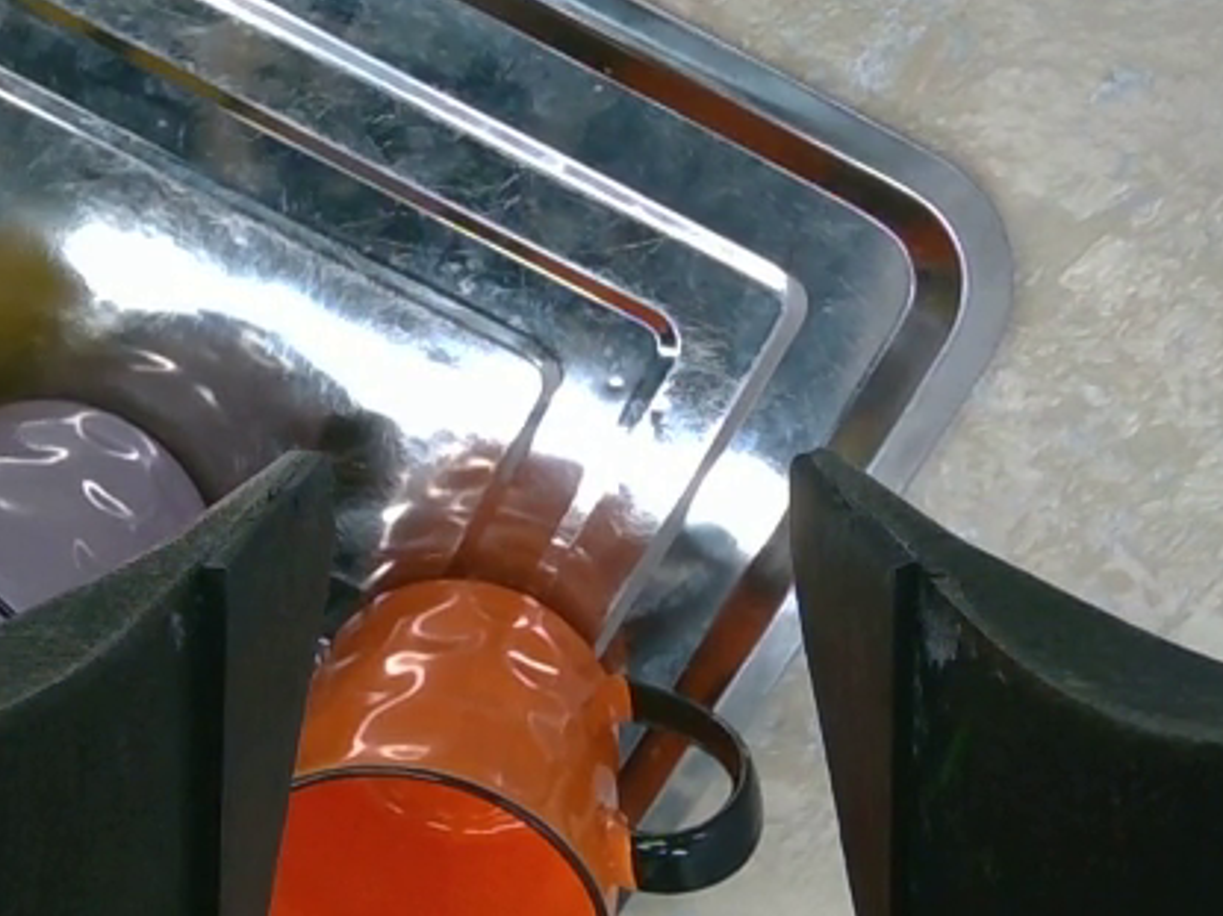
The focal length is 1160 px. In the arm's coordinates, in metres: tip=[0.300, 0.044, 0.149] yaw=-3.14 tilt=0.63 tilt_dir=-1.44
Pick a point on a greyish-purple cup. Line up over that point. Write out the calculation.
Greyish-purple cup: pixel (33, 496)
Where the gripper would land: (616, 262)
Offset right in the picture ≈ -0.125 m
Offset up in the picture ≈ -0.044 m
Picture right, in the arm's axes = (cos(yaw), sin(yaw)) = (cos(-3.14), sin(-3.14)) = (-1.000, -0.002)
Picture up, in the arm's axes = (-sin(yaw), cos(yaw)) = (0.002, -1.000)
Move = offset right × picture right + offset up × picture up = -0.125 × (-1.000, -0.002) + (-0.044) × (0.002, -1.000) = (0.125, 0.044) m
Goal = tip + move = (0.300, 0.044) + (0.125, 0.044) = (0.425, 0.088) m
Length of the move = √(0.125² + 0.044²) = 0.133 m
Lined up before the move (within 0.02 m)? 0.133 ≥ 0.02, so no
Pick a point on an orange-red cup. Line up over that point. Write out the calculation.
Orange-red cup: pixel (461, 855)
Where the gripper would land: (616, 262)
Offset right in the picture ≈ -0.039 m
Offset up in the picture ≈ -0.160 m
Picture right, in the arm's axes = (cos(yaw), sin(yaw)) = (cos(-3.14), sin(-3.14)) = (-1.000, -0.002)
Picture up, in the arm's axes = (-sin(yaw), cos(yaw)) = (0.002, -1.000)
Move = offset right × picture right + offset up × picture up = -0.039 × (-1.000, -0.002) + (-0.160) × (0.002, -1.000) = (0.039, 0.160) m
Goal = tip + move = (0.300, 0.044) + (0.039, 0.160) = (0.339, 0.204) m
Length of the move = √(0.039² + 0.160²) = 0.165 m
Lined up before the move (within 0.02 m)? 0.165 ≥ 0.02, so no
